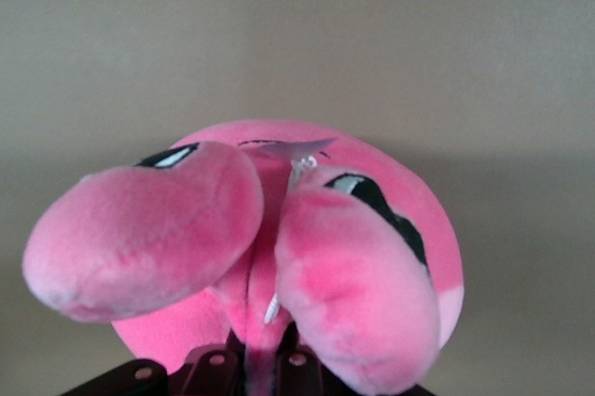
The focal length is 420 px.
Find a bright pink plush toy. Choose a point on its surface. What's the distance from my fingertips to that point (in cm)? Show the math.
Where the fingertips would meet: pixel (270, 331), depth ≈ 16.4 cm
Bright pink plush toy: pixel (192, 254), depth ≈ 9.4 cm
Ahead = object depth − fingertip depth = 9.4 − 16.4 = -7.0 cm
Right of the fingertips ≈ -1.3 cm
Down from the fingertips ≈ -4.3 cm
Straight-line distance = √(ahead² + right² + down²) = √((-7.0)² + (-1.3)² + (-4.3)²) = 8.3 cm
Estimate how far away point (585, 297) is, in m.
0.30
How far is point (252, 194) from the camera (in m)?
0.11
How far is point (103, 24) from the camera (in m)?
0.27
